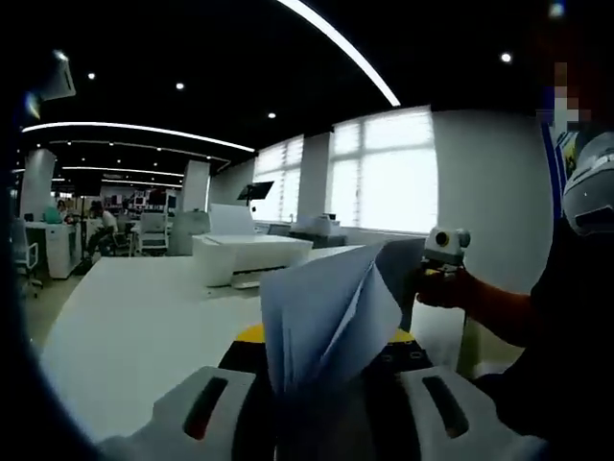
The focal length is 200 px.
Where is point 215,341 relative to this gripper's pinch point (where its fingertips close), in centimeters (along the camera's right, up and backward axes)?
(-18.7, -14.8, -16.1)

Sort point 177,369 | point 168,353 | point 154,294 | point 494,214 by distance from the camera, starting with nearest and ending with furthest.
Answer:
point 177,369 → point 168,353 → point 154,294 → point 494,214

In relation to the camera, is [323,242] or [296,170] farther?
[296,170]

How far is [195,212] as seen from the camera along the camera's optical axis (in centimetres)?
124.9

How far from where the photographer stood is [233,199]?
5335 mm

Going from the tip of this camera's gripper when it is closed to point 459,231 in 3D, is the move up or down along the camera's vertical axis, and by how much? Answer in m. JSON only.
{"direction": "up", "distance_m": 0.047}

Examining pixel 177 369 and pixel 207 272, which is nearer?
pixel 177 369

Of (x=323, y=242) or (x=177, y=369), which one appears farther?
(x=323, y=242)

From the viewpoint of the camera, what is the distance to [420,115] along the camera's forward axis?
226.3 cm

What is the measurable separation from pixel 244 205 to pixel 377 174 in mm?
3482

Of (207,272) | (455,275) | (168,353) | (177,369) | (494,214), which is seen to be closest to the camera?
(177,369)

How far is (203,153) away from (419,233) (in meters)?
5.30

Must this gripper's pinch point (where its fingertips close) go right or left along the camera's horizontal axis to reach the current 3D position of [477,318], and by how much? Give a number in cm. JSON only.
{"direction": "right", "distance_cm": 30.8}

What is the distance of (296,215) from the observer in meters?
3.70

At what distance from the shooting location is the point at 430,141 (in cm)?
221.1

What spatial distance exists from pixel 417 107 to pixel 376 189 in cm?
143.6

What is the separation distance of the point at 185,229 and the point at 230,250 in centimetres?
94.3

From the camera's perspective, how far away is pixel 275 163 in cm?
422.3

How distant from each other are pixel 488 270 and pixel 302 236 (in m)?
2.54

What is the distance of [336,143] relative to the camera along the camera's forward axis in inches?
125.87

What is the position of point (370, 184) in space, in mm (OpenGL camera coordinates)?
(715, 651, -2791)

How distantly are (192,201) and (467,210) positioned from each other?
607.3 centimetres

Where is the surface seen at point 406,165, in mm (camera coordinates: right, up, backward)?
(1146, 867, -2448)

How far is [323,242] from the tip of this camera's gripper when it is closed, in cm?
257.8

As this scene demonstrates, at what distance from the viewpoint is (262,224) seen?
4272 mm

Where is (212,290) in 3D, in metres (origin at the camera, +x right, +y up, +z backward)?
(-0.328, -0.182, -0.529)

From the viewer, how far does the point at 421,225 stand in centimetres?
230.9
